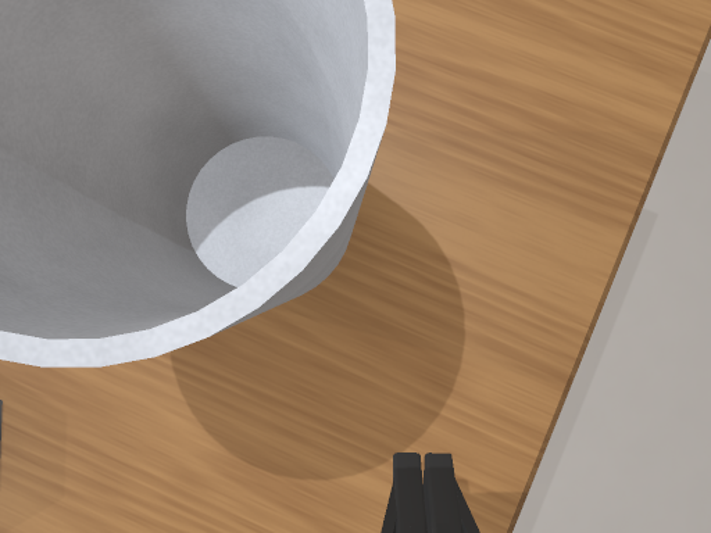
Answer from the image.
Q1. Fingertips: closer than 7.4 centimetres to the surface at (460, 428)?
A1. Yes

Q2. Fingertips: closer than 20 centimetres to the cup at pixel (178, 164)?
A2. Yes

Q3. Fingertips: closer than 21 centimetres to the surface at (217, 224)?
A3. Yes

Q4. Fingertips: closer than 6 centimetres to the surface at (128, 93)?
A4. No

